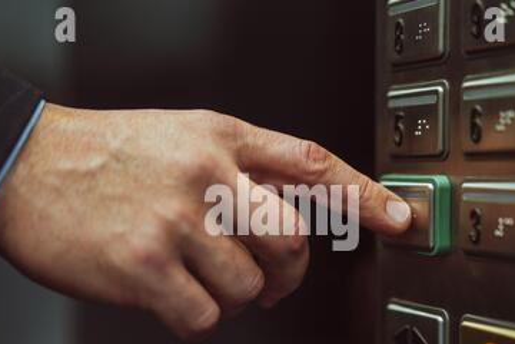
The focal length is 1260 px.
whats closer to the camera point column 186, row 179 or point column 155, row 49 Point column 186, row 179
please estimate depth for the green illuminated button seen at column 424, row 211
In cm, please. 53.5 cm
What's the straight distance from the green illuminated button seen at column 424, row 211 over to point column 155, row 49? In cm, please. 20.0 cm
